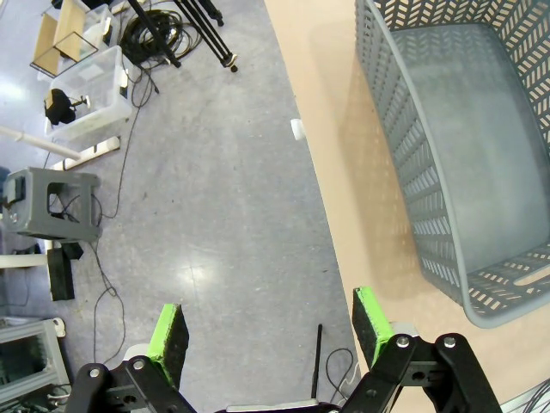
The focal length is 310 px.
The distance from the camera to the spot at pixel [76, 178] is 49.2 in.
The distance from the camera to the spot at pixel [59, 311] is 54.7 in.
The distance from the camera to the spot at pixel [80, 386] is 2.9 in.
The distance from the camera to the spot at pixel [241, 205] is 48.4 in.
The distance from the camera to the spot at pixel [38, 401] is 39.6 in.
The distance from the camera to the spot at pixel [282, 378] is 45.2 in.
